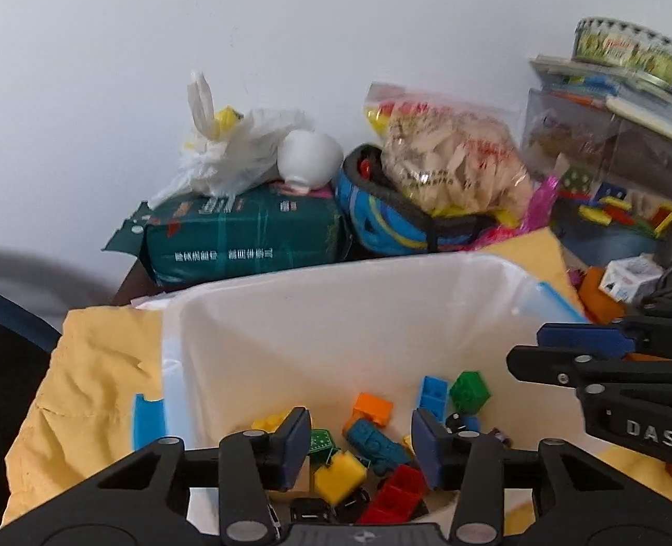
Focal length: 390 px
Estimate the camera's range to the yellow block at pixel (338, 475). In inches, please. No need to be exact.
9 inches
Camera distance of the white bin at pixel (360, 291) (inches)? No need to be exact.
11 inches
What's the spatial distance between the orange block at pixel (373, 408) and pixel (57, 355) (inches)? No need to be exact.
12 inches
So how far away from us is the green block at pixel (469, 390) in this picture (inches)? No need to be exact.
13 inches
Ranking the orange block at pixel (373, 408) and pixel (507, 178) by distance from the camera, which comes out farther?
pixel (507, 178)
